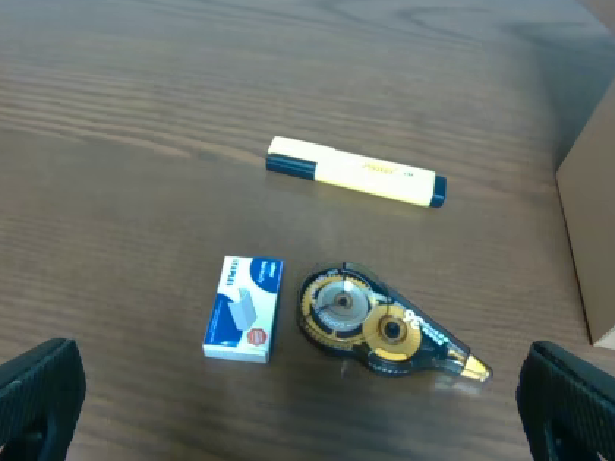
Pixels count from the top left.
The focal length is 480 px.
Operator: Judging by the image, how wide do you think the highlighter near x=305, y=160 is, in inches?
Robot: 0.9
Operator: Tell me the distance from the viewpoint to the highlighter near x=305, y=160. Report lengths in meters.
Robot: 0.308
